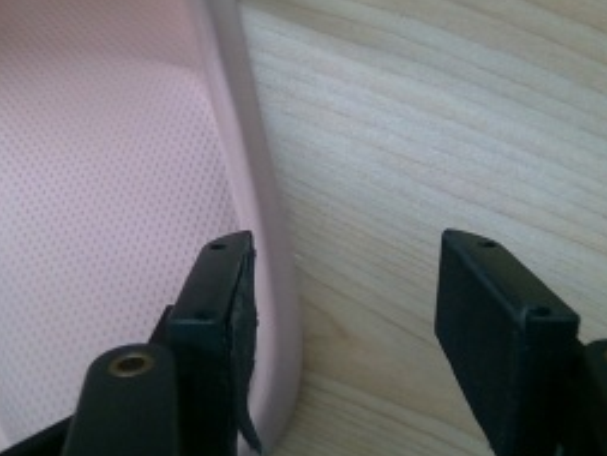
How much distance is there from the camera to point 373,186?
0.536 feet

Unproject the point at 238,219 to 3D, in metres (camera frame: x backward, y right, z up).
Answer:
(-0.130, -0.016, 0.002)

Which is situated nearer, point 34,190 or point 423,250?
point 34,190

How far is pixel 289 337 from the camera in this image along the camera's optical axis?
0.132 metres

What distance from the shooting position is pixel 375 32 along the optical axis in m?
0.175

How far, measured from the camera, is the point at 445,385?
15.1cm

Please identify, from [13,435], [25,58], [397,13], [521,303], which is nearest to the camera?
[521,303]

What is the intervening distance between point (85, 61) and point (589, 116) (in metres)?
0.156

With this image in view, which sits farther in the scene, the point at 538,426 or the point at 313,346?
the point at 313,346

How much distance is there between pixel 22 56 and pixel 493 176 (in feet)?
0.469

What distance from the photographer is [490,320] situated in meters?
0.079

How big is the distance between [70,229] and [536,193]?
13.6 centimetres

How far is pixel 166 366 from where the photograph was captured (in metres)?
0.067

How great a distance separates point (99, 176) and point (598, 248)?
5.80 inches

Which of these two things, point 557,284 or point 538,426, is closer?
point 538,426

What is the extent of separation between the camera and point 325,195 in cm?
16.2

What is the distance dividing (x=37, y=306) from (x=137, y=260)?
2.6 centimetres

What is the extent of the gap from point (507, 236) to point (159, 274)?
104 mm

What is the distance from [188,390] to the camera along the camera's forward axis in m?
0.071

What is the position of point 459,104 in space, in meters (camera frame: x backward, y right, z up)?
(-0.170, 0.051, 0.040)

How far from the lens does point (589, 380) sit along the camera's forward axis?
0.065m

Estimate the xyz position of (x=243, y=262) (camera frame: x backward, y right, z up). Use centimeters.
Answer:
(-8.9, -1.0, -0.6)

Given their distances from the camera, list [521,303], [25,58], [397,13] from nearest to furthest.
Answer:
[521,303] < [25,58] < [397,13]
